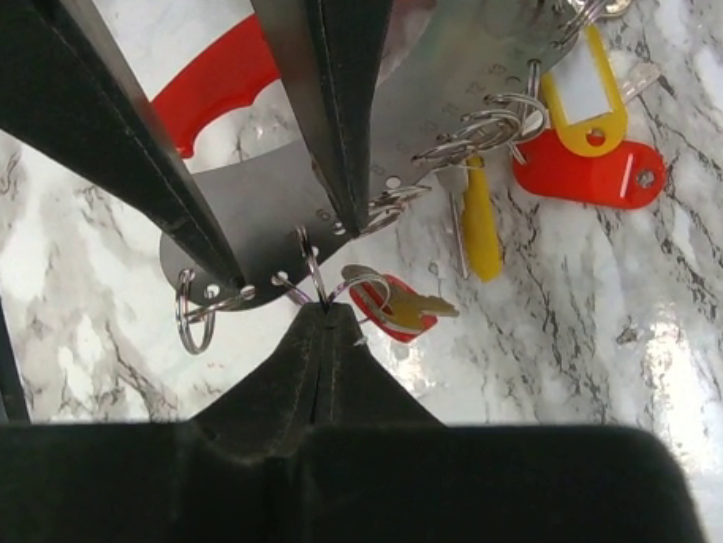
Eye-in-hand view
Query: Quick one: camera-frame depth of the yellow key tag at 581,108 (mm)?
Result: Approx. 195 millimeters
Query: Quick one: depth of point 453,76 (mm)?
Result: Approx. 154 millimeters
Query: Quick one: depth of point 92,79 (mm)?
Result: Approx. 80 millimeters
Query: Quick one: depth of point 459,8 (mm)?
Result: Approx. 145 millimeters
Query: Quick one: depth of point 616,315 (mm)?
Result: Approx. 214 millimeters
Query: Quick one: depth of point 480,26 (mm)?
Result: Approx. 147 millimeters
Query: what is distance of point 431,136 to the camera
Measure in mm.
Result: Approx. 159 millimeters
